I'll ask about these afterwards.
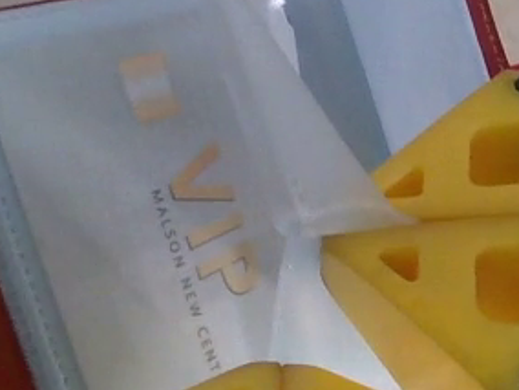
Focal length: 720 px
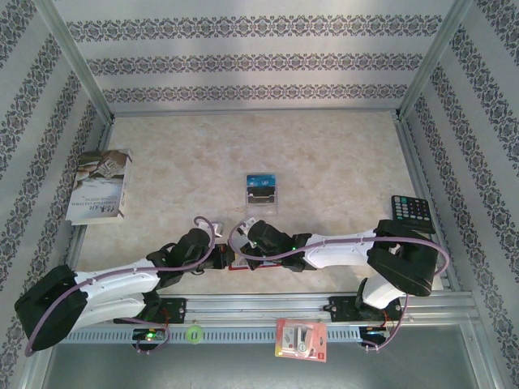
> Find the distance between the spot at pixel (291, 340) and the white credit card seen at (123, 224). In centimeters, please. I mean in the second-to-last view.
It's about 3.8 cm.
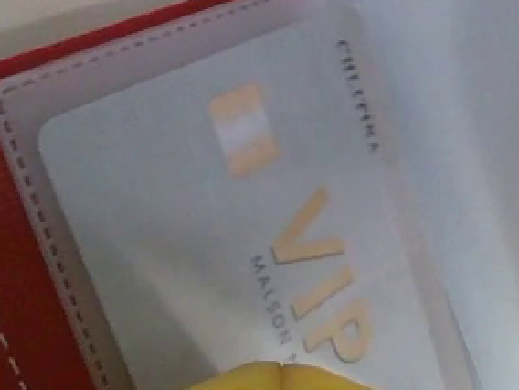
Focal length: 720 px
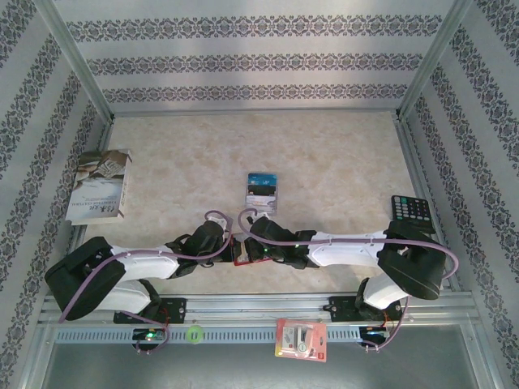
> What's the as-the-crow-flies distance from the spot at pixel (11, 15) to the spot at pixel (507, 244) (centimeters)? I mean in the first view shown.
That's roughly 7.6 cm.
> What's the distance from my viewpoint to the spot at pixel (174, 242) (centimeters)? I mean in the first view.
About 11.6 cm from the camera.
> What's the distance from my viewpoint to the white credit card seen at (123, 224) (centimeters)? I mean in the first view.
It's 11.2 cm away.
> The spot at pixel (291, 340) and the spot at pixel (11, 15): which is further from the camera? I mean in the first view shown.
It would be the spot at pixel (291, 340).
